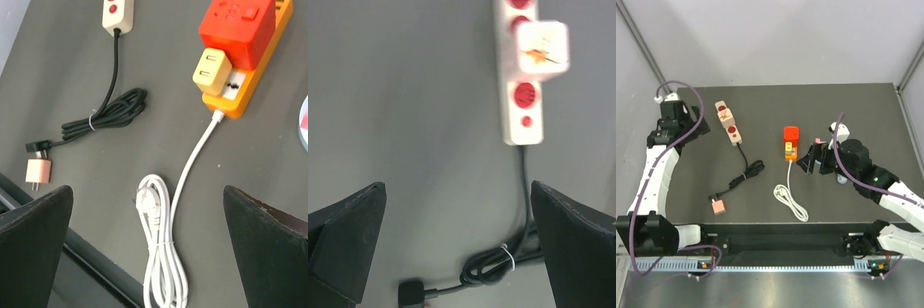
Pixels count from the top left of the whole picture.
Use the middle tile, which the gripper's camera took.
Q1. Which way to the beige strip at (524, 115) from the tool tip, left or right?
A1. right

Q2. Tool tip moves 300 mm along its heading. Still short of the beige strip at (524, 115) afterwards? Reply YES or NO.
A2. NO

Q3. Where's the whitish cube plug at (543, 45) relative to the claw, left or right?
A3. right

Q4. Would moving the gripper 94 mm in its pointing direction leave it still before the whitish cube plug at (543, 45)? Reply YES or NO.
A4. YES

